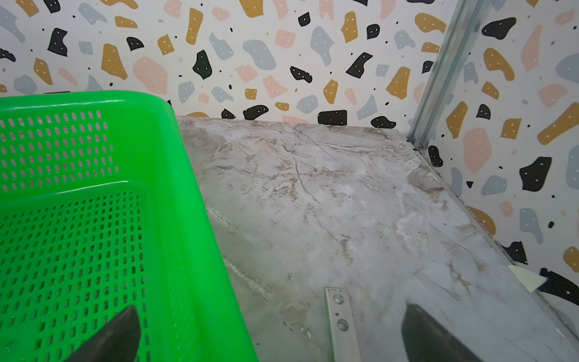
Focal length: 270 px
How far away from the viewer does pixel (539,306) sit?
Answer: Roughly 253 mm from the viewpoint.
Find which of pixel (493,212) and pixel (572,353) lies farther from the camera.
Answer: Pixel (493,212), I'd say.
Depth of pixel (477,310) from the viewer?
Answer: Its depth is about 244 mm.
Could you estimate how far pixel (493,345) is from the camera?
Answer: About 223 mm.
How far does pixel (356,19) lie from the point of view of this shot?
Answer: About 412 mm from the camera.
What is the distance between the camera and pixel (514,254)?
Answer: 344 mm, roughly.
what is distance between pixel (539,306) and pixel (514,254)
Answer: Estimated: 106 mm.
